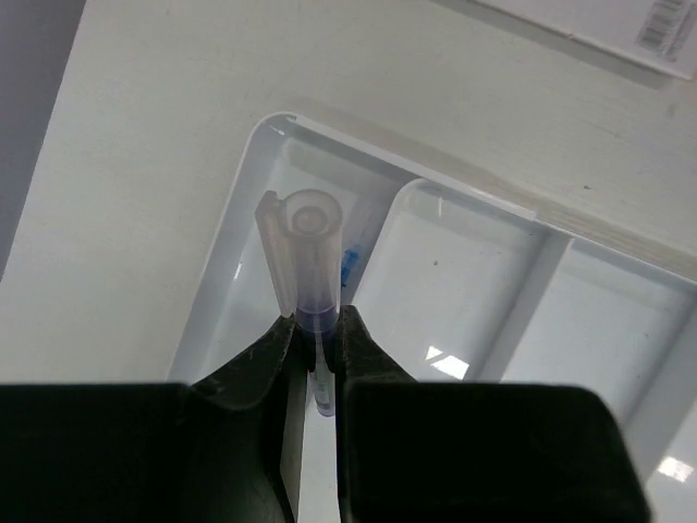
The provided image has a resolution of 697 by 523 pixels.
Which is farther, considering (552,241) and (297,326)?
(552,241)

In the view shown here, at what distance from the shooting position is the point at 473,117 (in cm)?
21.8

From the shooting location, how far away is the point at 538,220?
183mm

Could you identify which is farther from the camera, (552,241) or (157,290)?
(157,290)

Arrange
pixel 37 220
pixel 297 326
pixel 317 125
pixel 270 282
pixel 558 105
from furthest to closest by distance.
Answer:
pixel 37 220
pixel 270 282
pixel 558 105
pixel 317 125
pixel 297 326

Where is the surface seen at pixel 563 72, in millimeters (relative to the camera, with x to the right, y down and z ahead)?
(110, -95, 208)

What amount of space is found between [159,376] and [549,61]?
11.19 inches

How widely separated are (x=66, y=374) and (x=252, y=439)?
0.29 metres

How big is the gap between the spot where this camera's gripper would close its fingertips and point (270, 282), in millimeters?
104

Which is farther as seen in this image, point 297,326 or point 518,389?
point 297,326

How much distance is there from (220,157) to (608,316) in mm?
226

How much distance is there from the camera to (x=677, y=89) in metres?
0.20

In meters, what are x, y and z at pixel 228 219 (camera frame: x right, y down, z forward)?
(-0.056, -0.023, 0.214)

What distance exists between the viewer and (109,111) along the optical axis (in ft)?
0.84

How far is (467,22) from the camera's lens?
0.698 feet

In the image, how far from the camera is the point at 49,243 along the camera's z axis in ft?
0.90

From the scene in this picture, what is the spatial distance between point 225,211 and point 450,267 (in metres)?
0.12

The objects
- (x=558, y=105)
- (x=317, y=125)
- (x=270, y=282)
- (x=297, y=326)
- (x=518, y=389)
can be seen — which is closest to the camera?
(x=518, y=389)

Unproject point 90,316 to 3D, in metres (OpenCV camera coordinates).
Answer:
(-0.162, 0.033, 0.275)

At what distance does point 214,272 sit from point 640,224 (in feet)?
0.72

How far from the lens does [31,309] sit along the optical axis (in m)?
0.28

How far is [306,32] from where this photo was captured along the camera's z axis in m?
0.23

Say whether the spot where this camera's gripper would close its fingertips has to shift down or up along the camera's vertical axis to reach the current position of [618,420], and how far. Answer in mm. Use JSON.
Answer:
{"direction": "down", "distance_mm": 64}

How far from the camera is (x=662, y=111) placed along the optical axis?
0.20m

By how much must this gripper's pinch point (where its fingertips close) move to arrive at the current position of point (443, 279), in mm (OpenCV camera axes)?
(61, -9, 79)

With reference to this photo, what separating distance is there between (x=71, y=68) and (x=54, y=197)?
80mm

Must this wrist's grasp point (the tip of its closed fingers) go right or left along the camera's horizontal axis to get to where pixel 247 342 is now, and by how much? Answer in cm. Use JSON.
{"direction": "left", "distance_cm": 5.0}
